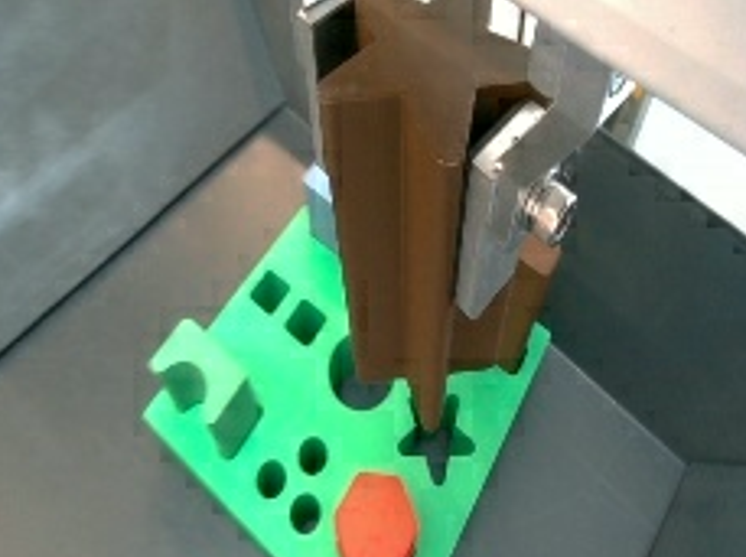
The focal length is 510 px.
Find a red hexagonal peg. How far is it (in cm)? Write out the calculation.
Location: (376, 519)
Edges: (337, 535), (415, 535)
Size in pixels = 415 - 337 = 78 px
Actual size ≈ 4.6 cm
Distance from the camera = focal length · actual size / size in pixels = 510 · 4.6 / 78 = 30.1 cm
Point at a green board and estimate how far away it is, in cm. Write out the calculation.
Location: (252, 402)
Edges: (156, 352), (472, 506)
Size in pixels = √((472 - 156)² + (506 - 352)²) = 352 px
Actual size ≈ 23.4 cm
Distance from the camera = focal length · actual size / size in pixels = 510 · 23.4 / 352 = 33.9 cm
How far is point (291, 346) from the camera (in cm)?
40.9
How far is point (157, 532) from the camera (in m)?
0.397
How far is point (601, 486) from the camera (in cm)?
41.6
